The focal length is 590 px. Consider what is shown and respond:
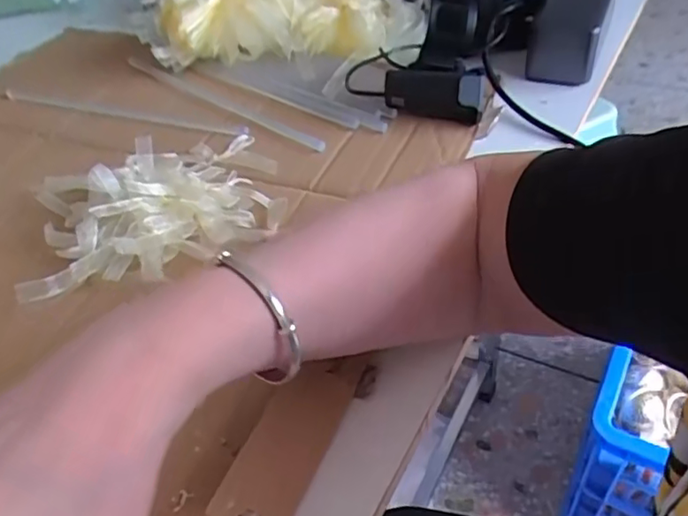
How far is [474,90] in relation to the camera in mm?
434

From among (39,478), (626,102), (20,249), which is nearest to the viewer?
(39,478)

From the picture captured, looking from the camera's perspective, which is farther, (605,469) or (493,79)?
(605,469)

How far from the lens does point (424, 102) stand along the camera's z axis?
451mm

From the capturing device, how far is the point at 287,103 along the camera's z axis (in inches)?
19.41

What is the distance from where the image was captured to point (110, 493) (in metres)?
0.182

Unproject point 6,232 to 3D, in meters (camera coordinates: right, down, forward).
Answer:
(-0.239, -0.018, 0.420)

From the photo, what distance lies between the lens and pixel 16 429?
0.179 meters

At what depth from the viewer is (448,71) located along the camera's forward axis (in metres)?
0.437

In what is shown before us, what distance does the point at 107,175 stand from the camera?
37.7 centimetres

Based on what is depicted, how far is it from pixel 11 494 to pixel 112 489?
2.7 cm

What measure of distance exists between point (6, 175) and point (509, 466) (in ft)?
3.036

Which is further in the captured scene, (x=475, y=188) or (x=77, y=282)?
(x=77, y=282)

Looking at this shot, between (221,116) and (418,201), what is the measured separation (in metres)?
0.274

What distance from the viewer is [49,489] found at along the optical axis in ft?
0.572

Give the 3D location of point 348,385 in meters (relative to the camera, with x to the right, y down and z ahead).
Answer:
(0.002, 0.066, 0.304)

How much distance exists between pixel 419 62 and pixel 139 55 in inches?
10.96

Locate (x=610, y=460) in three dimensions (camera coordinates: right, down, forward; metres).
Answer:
(0.314, 0.239, 0.699)

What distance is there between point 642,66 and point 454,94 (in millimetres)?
1462

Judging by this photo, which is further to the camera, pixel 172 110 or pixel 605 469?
pixel 605 469

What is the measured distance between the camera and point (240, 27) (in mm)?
532

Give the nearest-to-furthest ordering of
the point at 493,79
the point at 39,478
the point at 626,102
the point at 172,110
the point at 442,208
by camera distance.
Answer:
1. the point at 39,478
2. the point at 442,208
3. the point at 493,79
4. the point at 172,110
5. the point at 626,102

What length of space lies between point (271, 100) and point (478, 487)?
810 millimetres
